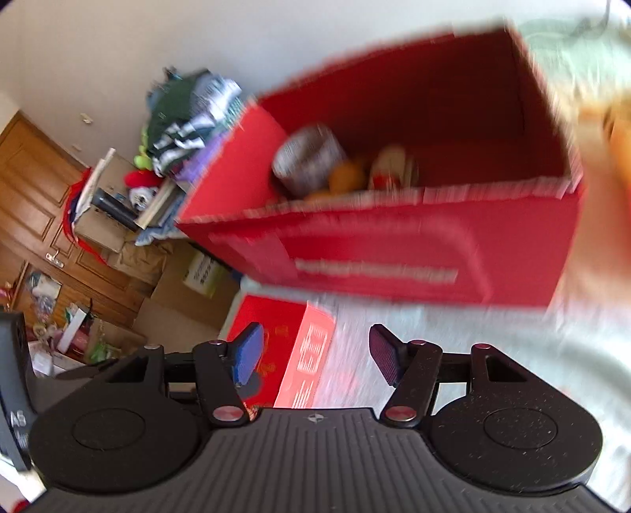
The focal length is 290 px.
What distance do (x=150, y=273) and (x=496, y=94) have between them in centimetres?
129.9

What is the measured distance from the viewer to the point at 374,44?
0.522m

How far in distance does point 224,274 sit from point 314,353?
1242 millimetres

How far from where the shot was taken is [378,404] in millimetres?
200

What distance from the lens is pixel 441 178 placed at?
27.2 centimetres

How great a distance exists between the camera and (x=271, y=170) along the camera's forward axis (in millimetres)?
344

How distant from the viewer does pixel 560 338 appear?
0.470ft

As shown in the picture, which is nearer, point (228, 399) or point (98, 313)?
point (228, 399)

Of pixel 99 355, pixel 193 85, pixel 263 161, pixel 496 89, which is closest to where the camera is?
pixel 496 89

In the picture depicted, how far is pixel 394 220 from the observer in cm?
13.7

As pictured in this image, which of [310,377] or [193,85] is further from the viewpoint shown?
[193,85]

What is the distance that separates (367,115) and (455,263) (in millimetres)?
214

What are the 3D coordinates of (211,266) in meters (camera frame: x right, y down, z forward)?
(-0.512, 0.058, 1.334)

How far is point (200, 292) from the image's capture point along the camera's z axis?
1313 millimetres

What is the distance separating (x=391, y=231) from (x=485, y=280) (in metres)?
0.071

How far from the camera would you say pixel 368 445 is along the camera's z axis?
47 millimetres

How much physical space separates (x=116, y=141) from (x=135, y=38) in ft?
2.629

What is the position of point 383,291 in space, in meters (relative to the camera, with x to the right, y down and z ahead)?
(0.051, 0.029, 0.228)

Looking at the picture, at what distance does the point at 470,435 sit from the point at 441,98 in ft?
0.920

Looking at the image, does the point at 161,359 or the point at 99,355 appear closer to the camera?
the point at 161,359

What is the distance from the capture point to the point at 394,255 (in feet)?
0.551

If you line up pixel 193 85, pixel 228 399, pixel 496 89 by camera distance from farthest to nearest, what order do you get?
pixel 193 85 → pixel 496 89 → pixel 228 399

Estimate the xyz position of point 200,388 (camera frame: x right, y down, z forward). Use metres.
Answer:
(-0.030, 0.033, 0.064)
